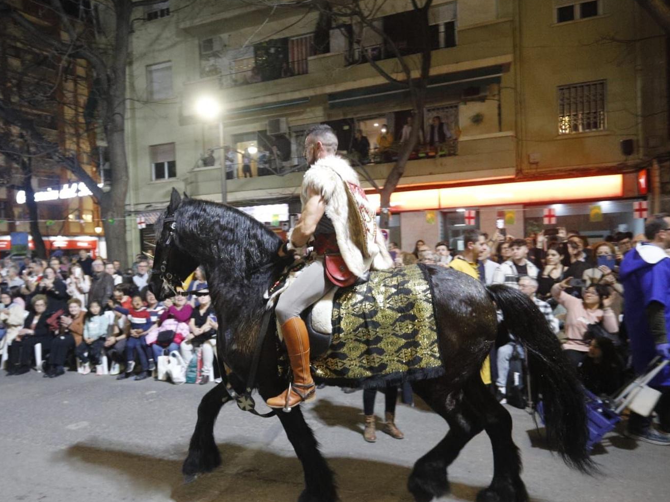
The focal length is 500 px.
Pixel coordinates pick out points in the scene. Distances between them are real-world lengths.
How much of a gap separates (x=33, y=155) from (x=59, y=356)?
22.0ft

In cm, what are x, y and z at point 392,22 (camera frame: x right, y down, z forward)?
(193, -799, 1792)

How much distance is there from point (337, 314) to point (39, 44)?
16350 millimetres

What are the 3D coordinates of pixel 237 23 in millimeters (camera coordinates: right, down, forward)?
(-3928, -9070, 19840)

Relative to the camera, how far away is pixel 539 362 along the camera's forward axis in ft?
12.3

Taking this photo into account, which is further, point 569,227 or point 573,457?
point 569,227

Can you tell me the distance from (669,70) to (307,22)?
38.2ft

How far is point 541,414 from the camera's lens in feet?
13.4

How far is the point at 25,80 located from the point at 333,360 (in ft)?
58.1

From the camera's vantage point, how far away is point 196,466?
3867mm

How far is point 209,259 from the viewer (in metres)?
3.80

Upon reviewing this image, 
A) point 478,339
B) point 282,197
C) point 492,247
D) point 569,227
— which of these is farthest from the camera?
point 282,197

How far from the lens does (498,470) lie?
11.6 ft

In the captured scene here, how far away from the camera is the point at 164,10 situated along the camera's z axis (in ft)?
68.4

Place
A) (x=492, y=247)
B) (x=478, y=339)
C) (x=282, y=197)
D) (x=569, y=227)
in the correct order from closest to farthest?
(x=478, y=339)
(x=492, y=247)
(x=569, y=227)
(x=282, y=197)

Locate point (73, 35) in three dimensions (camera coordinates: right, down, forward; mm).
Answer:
(-6984, -5738, 12811)

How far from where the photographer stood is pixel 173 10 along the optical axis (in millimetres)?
20965

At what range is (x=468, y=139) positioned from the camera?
54.6ft

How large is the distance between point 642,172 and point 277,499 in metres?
15.0

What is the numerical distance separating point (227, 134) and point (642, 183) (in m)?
14.5

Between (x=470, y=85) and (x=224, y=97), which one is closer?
(x=470, y=85)

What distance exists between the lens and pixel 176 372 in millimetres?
7384
